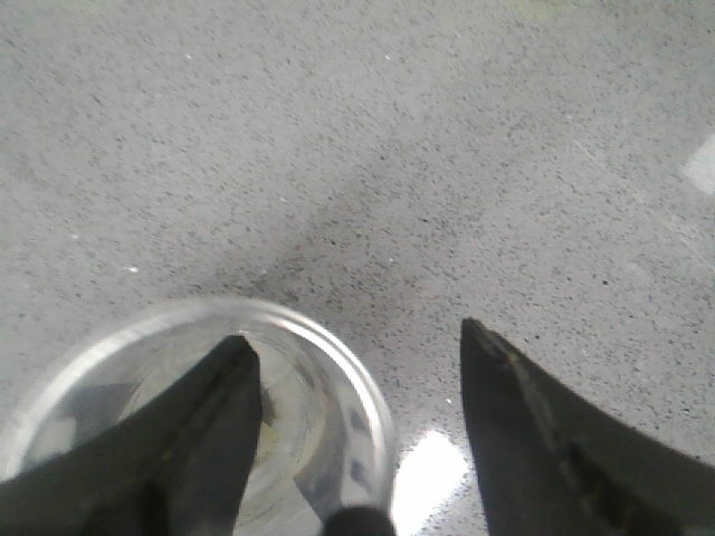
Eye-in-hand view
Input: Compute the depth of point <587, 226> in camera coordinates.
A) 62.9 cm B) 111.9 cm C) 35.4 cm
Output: C) 35.4 cm
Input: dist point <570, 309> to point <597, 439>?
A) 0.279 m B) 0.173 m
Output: A) 0.279 m
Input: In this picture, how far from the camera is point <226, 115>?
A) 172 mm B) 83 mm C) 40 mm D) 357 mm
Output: D) 357 mm
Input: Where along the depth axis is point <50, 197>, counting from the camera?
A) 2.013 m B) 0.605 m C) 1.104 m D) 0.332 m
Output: D) 0.332 m
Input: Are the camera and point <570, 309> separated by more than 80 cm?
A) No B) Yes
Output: A) No
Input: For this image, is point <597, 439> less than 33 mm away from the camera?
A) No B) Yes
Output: A) No
